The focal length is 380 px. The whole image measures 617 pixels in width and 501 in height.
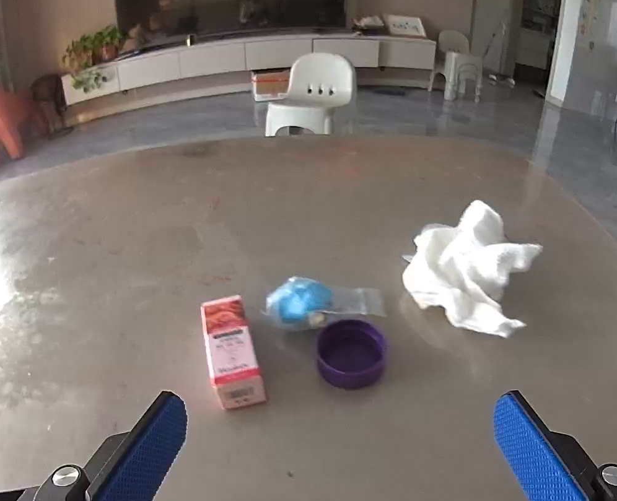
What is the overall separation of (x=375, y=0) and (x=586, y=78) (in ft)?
7.694

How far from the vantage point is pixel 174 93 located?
8.391 feet

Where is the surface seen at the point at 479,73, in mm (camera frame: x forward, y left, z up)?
(2582, -1312, 1447)

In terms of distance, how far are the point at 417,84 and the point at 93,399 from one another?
3088 mm

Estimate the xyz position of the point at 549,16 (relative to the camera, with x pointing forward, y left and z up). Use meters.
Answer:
(3.492, -2.965, 3.150)

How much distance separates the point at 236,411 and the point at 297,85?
1.550 metres

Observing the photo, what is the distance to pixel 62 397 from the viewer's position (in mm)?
223

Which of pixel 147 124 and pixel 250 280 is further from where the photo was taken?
pixel 147 124

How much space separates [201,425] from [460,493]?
161 millimetres

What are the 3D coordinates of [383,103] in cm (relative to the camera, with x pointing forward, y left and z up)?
(243.2, -48.8, 100.8)

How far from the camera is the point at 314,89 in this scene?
1.520 meters

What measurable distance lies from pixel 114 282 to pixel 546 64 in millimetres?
5252

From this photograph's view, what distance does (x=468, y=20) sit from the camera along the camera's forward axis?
8.429 ft

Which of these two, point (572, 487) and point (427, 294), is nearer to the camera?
point (572, 487)

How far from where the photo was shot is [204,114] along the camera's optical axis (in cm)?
232.5

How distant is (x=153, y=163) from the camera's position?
55.3 centimetres

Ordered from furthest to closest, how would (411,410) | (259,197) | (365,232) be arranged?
(259,197) > (365,232) > (411,410)

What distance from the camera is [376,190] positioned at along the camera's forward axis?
45.3 cm

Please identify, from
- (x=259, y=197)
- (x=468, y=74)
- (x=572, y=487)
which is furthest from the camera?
(x=468, y=74)

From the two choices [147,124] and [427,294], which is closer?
[427,294]

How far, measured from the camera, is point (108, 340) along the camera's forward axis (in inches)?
10.55

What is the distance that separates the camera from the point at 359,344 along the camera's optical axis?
25.9cm

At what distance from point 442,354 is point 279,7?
9.125 ft
